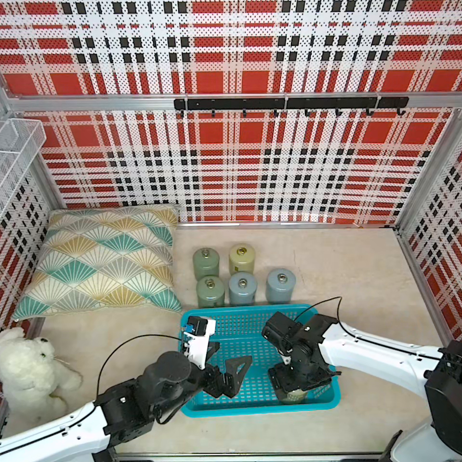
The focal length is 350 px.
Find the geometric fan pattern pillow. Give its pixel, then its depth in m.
(114, 257), 0.936 m
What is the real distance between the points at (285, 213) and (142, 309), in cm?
63.2
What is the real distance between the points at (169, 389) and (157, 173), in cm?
75.9
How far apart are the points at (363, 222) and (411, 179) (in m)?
0.209
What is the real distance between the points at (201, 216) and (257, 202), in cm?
20.9
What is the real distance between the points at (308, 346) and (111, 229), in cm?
64.4
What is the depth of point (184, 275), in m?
1.111
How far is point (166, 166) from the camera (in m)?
1.109
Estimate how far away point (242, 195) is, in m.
1.216
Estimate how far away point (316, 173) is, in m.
1.137
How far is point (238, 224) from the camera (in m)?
1.292
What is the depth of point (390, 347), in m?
0.523
